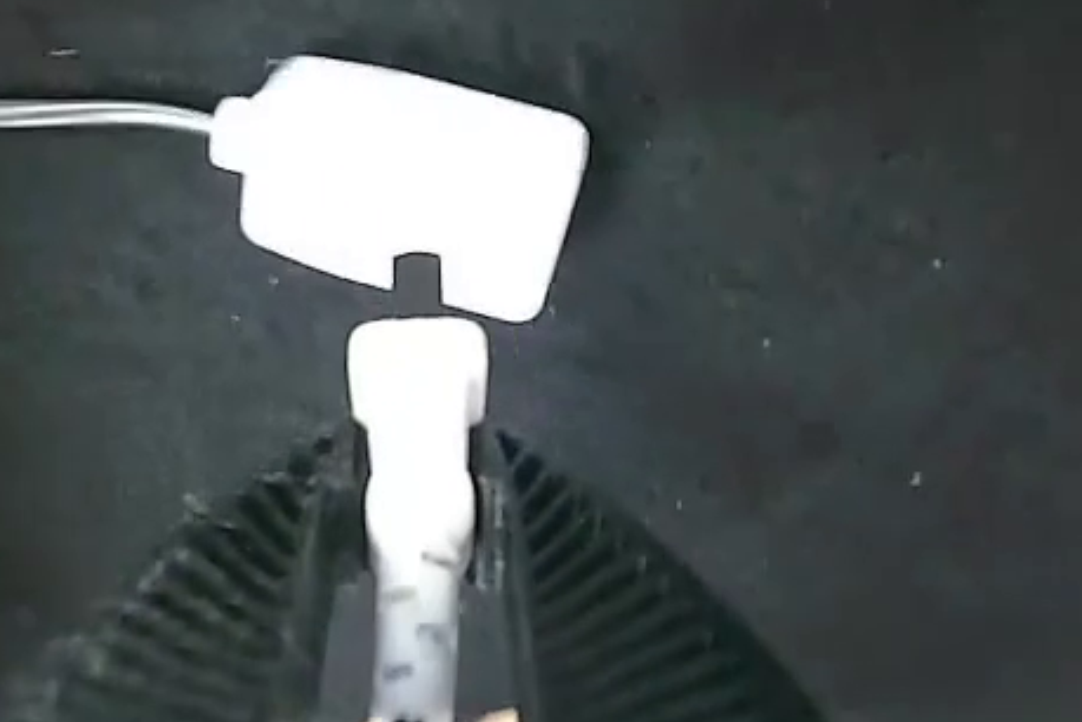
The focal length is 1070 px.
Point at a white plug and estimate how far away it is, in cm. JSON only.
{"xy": [418, 378], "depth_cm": 12.5}
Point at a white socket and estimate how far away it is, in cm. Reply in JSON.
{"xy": [406, 189], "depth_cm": 16.1}
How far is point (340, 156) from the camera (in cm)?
16.1
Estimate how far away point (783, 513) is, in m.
0.216
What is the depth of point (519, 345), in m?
0.197
